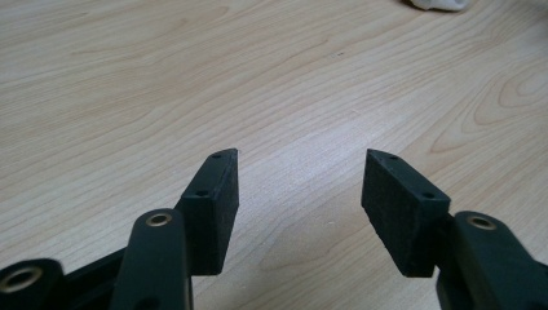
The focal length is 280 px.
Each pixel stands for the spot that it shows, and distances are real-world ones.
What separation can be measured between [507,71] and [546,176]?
98 millimetres

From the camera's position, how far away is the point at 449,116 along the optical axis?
196 millimetres

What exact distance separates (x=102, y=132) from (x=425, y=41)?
267 mm

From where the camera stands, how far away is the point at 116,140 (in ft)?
0.59

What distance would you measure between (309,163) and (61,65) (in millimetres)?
211

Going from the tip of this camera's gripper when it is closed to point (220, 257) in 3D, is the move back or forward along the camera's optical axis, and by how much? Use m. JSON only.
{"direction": "back", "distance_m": 0.035}

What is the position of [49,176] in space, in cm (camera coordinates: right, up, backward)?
(-13.4, -1.3, -16.5)

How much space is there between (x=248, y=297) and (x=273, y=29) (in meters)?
0.22

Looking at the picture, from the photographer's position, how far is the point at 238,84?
8.31 inches

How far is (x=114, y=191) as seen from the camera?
16.1 cm

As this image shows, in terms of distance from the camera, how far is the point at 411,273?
0.08m

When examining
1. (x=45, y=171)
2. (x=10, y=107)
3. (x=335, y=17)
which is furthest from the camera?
(x=335, y=17)

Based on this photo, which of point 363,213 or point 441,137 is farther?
point 441,137

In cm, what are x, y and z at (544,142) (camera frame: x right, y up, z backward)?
(17.9, 0.8, -18.4)

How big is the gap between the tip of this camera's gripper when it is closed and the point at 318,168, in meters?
0.06

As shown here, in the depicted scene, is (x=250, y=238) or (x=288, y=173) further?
(x=288, y=173)

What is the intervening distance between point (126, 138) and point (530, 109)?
283 millimetres

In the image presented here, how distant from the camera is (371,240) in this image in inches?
5.80

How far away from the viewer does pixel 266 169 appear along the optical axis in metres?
0.17

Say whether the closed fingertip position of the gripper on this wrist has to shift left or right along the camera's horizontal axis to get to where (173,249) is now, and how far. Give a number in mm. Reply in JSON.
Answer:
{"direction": "left", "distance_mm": 30}

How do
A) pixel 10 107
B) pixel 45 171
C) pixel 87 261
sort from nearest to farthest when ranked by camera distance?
1. pixel 87 261
2. pixel 45 171
3. pixel 10 107

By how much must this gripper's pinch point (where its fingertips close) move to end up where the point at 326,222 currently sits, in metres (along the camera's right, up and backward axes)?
(0.019, -0.029, -0.039)

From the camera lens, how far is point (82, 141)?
0.18m

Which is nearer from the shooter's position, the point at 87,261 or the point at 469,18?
the point at 87,261

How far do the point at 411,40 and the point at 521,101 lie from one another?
95 millimetres

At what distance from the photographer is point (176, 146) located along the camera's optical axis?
0.18m

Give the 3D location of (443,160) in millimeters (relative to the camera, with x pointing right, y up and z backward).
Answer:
(107, -3, -176)
